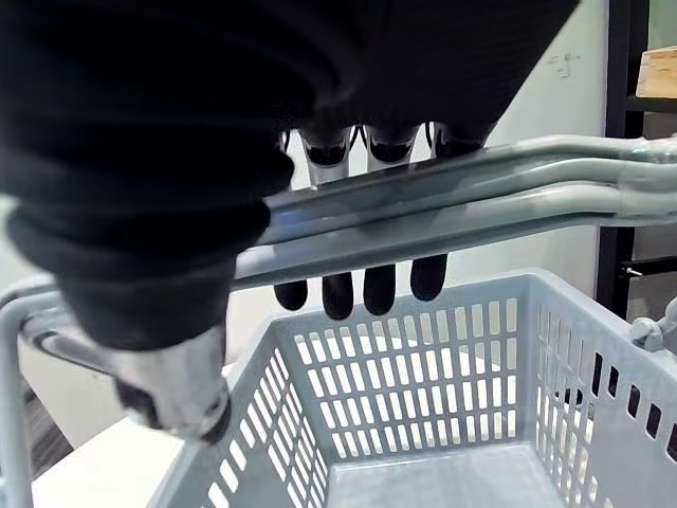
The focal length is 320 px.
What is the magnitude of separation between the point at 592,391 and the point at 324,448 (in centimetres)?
26.2

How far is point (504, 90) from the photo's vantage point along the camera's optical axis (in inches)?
2.71

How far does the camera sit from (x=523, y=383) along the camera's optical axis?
0.320 metres

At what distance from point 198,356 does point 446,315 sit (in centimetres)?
27.3

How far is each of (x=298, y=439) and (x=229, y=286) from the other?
29.9 cm

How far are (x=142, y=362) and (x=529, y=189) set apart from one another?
98 millimetres

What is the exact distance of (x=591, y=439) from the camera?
0.229 m

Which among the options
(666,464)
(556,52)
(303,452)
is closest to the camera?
(666,464)

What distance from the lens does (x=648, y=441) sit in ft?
0.569

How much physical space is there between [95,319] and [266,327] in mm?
250

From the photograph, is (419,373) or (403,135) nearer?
(403,135)

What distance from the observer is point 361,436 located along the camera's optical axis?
1.202 ft

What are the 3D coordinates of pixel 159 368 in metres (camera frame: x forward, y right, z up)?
(0.071, -0.038, -0.023)

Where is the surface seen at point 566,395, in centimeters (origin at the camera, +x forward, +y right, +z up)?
(25.8, 19.1, -10.4)

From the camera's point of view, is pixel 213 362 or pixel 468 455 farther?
pixel 468 455

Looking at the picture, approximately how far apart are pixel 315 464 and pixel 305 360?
112 mm

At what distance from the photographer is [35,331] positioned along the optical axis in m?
0.113

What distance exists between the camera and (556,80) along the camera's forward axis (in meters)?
0.560

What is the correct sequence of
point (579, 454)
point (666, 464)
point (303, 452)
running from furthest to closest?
point (303, 452), point (579, 454), point (666, 464)

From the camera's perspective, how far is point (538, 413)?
12.27 inches

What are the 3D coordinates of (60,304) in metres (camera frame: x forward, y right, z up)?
(0.108, -0.091, -0.013)

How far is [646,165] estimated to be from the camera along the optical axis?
0.237 ft

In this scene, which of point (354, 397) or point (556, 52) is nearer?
point (354, 397)
